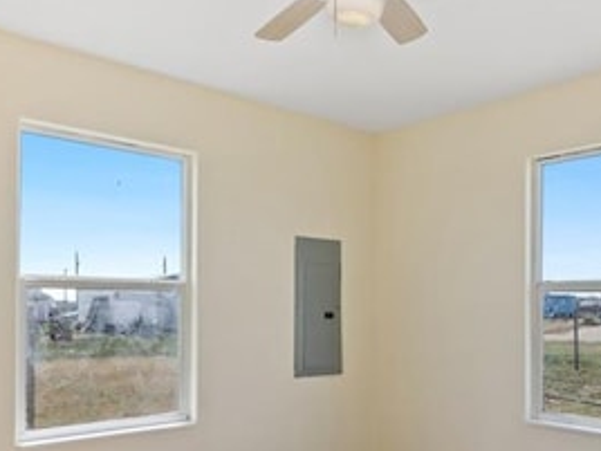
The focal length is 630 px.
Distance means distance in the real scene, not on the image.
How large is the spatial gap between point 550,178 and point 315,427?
7.38 ft

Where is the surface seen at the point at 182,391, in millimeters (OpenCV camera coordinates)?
(-682, 1001, 3749)

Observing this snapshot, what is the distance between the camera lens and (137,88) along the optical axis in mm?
3705

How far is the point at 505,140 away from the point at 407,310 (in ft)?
4.45

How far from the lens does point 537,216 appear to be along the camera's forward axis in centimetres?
375

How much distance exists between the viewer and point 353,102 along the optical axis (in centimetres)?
412

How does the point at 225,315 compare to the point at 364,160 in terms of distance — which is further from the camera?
the point at 364,160

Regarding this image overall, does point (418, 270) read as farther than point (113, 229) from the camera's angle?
Yes

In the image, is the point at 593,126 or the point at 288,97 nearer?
the point at 593,126

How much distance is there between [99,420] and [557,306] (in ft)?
8.82

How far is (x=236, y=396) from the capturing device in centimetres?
387

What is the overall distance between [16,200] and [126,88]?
34.0 inches

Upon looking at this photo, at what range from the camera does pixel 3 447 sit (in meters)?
3.07

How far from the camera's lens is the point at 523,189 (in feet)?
12.3

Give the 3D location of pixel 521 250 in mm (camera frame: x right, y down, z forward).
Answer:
(1367, 158, 3733)

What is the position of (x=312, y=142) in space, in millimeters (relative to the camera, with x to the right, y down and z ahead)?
(112, -554, 4455)

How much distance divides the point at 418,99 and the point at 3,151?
2344 millimetres

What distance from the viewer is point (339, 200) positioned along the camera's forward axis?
4.57m

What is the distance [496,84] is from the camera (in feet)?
12.1

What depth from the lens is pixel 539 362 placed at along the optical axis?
11.9 feet

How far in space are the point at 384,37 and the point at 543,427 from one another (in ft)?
7.67
